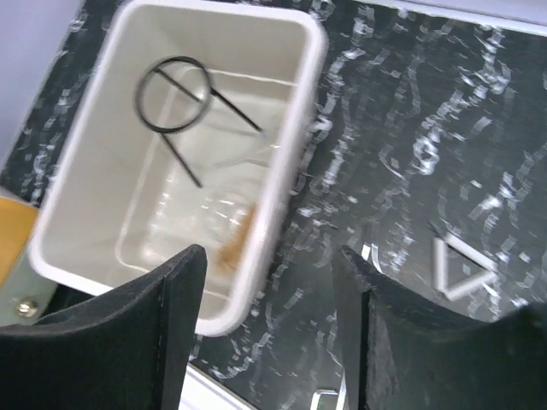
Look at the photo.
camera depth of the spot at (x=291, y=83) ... 430 millimeters
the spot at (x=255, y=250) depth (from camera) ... 293 millimeters
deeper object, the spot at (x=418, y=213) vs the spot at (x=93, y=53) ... The spot at (x=93, y=53)
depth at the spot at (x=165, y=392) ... 100 millimeters
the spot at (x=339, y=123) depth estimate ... 453 millimeters
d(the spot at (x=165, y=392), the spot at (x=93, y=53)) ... 597 millimeters
